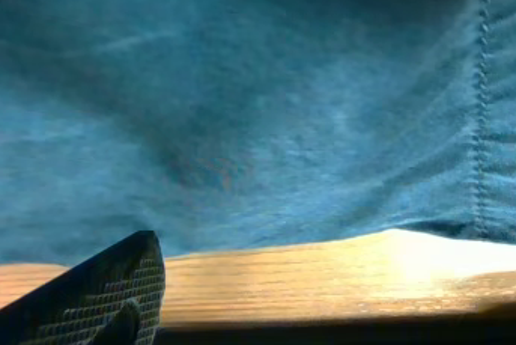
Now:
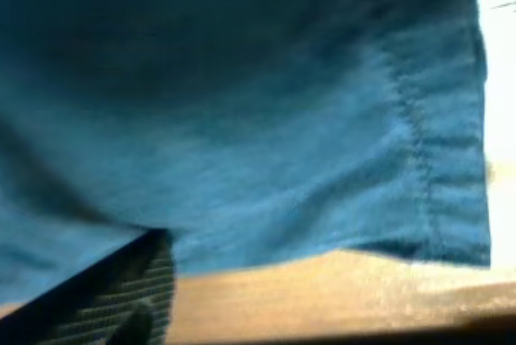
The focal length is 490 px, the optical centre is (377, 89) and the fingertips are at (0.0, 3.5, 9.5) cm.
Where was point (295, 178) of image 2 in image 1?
[390, 163]
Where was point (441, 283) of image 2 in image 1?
[471, 269]
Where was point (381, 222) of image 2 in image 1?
[436, 204]
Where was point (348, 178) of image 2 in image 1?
[417, 168]
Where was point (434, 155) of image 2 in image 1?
[489, 149]
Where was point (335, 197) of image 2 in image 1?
[403, 183]
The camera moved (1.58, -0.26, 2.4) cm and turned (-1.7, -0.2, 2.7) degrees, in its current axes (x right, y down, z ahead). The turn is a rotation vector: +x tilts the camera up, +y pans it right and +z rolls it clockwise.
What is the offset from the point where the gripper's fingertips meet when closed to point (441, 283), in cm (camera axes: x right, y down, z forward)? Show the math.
Match in image 1: (471, 269)
Lens distortion: small
With the camera's turn undone = (471, 269) rotated by (1.7, 0.2, -2.7) degrees = (480, 248)
Disparity in x = 480 - 441 = 39 px
Pixels from centre = 480 - 377 = 103 px
Depth = (focal length * move right - pixels from centre * move ahead) / disparity = (490 * 1.58 - 103 * 2.4) / 39 = (774.2 - 247.2) / 39 = 527 / 39 = 13.5 cm
Right of the camera = (x - centre x) * depth / focal length = (441 - 377) * 13.5 / 490 = 1.8 cm
Down from the camera = (y - centre y) * depth / focal length = (283 - 89) * 13.5 / 490 = 5.3 cm
From the fingertips = (right, down, depth) - fingertips = (1.8, 5.3, 13.5) - (0.0, 3.5, 9.5) = (1.8, 1.8, 4.0) cm
If I closed now, would that point be between the fingertips? no
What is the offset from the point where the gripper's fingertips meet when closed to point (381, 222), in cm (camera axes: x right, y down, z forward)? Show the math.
Match in image 1: (436, 204)
Lens distortion: small
With the camera's turn undone = (436, 204) rotated by (1.7, 0.2, -2.7) degrees = (442, 186)
Disparity in x = 442 - 381 = 61 px
Pixels from centre = 442 - 377 = 65 px
Depth = (focal length * move right - pixels from centre * move ahead) / disparity = (490 * 1.58 - 65 * 2.4) / 61 = (774.2 - 156) / 61 = 618.2 / 61 = 10.1 cm
Right of the camera = (x - centre x) * depth / focal length = (381 - 377) * 10.1 / 490 = 0.1 cm
Down from the camera = (y - centre y) * depth / focal length = (222 - 89) * 10.1 / 490 = 2.7 cm
From the fingertips = (right, down, depth) - fingertips = (0.1, 2.7, 10.1) - (0.0, 3.5, 9.5) = (0.1, -0.8, 0.6) cm
If I closed now, would that point be between the fingertips? maybe
